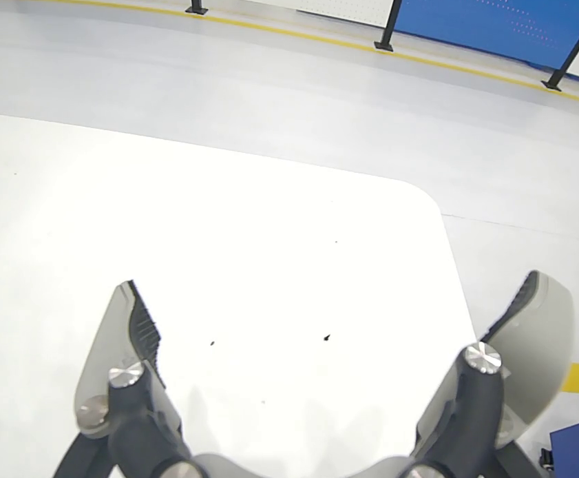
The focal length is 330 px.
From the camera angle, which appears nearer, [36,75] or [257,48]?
[36,75]

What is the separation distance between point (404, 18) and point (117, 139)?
276.2 centimetres

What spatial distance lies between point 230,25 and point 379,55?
1.110 meters

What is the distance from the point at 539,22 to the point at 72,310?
3.329 meters

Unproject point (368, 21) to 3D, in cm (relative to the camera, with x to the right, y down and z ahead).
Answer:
(57.4, -162.5, 253.6)

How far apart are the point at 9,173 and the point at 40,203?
65 millimetres

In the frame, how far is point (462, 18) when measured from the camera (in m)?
2.415

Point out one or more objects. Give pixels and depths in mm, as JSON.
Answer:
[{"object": "barrier panels", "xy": [493, 3], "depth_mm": 2312}]

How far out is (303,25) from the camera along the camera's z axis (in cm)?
266.1

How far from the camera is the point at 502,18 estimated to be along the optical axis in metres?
2.362

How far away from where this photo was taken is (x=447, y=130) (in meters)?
1.869

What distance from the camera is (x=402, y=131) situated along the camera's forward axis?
1794 mm

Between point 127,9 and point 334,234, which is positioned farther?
point 127,9

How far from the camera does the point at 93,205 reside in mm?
344

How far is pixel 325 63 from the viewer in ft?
7.468

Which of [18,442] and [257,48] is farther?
[257,48]

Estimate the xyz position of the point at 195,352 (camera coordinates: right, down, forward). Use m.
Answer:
(-0.074, 0.088, 0.250)

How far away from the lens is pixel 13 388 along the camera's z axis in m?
0.220
